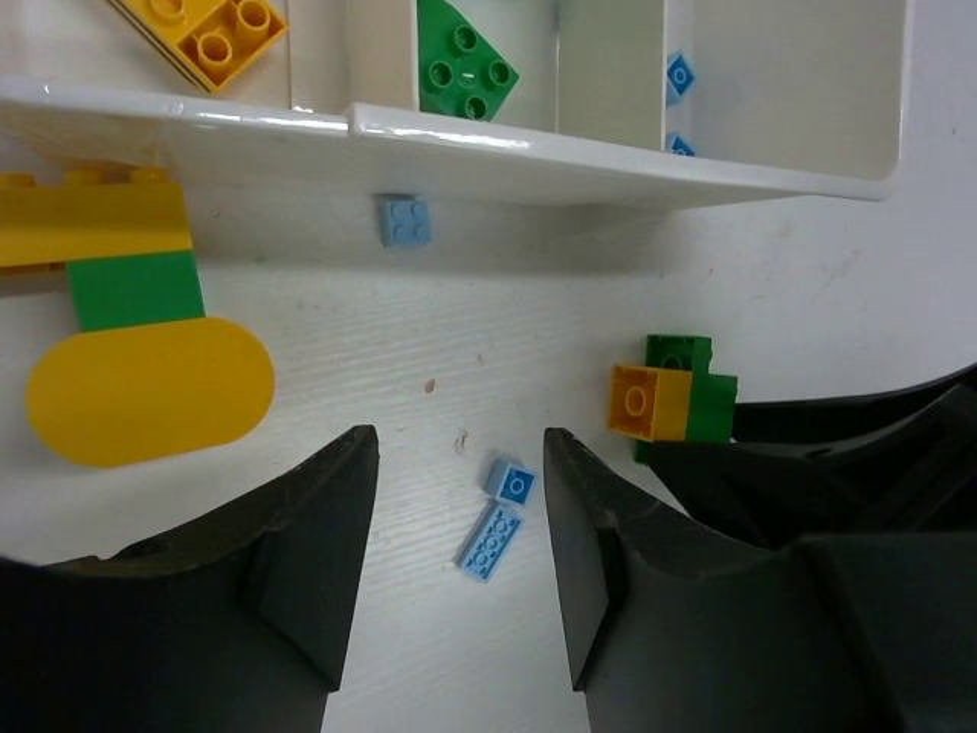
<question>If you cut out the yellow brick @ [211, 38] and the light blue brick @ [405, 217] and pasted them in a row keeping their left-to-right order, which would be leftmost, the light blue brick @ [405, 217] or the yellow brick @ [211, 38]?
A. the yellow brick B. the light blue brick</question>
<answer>A. the yellow brick</answer>
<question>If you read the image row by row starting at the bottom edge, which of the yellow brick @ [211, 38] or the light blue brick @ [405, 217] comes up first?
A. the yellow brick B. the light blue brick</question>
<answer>B. the light blue brick</answer>
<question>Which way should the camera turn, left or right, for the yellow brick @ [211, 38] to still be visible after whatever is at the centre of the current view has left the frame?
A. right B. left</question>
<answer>B. left</answer>
